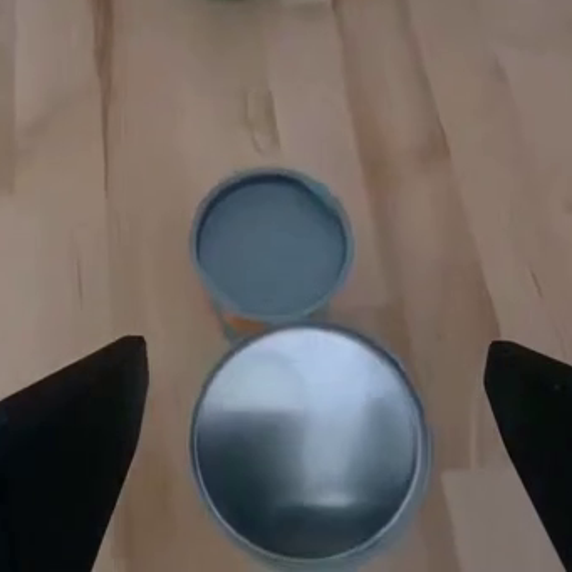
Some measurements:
What's the left-right separation from the fingertips to the can @ (x=270, y=227)? [cm]
Left by 1.4 centimeters.
Estimate how far from the lens the can @ (x=270, y=227) is. [cm]
21.9 centimeters.
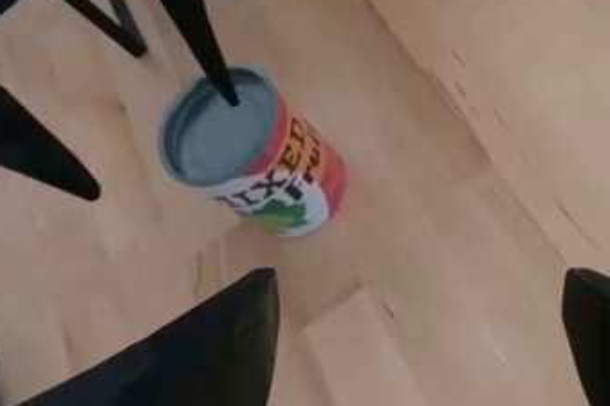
What's the left-right separation from the fingertips to the can @ (x=244, y=152)? [cm]
Left by 7.0 centimeters.
Estimate how far from the lens the can @ (x=244, y=152) is. [cm]
26.6 centimeters.
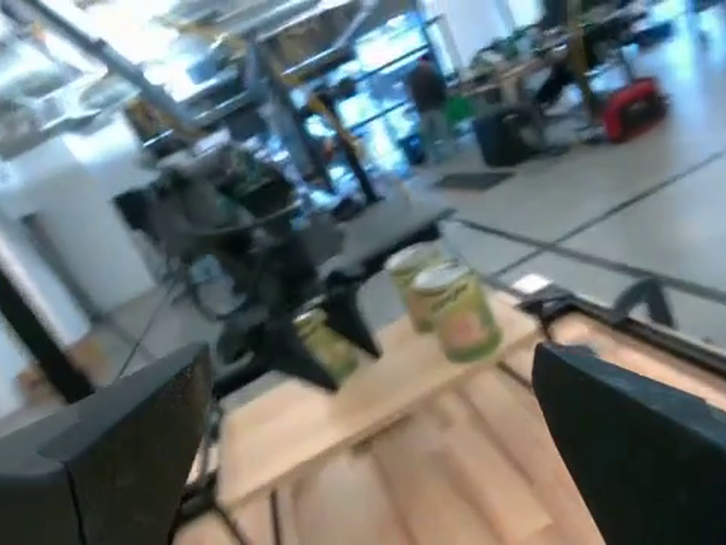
What's the left-right separation from the fingertips to the can @ (x=449, y=289)? [cm]
Right by 10.9 centimeters.
Estimate how far from the lens the can @ (x=449, y=289) is. [cm]
50.8 centimeters.
